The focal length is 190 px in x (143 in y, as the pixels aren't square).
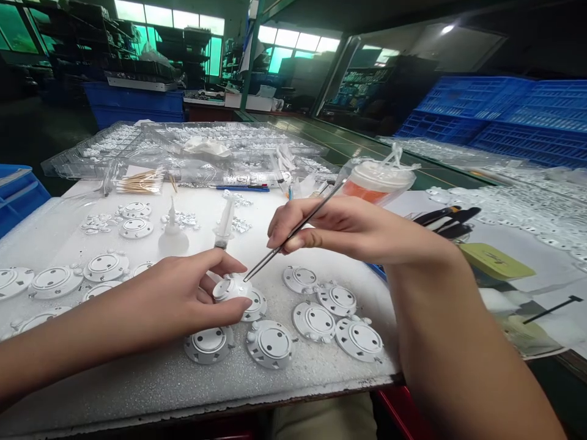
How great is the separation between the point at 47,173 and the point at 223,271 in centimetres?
40.6

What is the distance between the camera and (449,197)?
2.017 feet

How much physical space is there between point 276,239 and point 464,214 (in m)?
0.278

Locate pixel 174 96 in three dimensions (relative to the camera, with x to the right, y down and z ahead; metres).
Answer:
(-0.828, -1.193, 1.177)

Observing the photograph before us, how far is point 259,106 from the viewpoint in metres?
1.491

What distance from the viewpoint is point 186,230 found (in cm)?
24.7

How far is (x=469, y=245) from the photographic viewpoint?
0.325 metres

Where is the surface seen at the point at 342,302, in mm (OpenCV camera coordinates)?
(48, 116, 235)

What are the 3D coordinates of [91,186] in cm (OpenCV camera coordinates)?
(-38.3, -8.6, 27.1)

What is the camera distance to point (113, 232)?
0.199 m

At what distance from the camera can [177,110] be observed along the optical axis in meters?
1.219

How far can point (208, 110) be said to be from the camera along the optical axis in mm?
1447

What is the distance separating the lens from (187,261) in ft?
0.419

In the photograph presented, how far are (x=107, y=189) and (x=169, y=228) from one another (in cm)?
21.9

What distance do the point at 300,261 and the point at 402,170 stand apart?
22.4cm

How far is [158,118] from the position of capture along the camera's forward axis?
121.0 centimetres

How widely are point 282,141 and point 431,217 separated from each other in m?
0.520
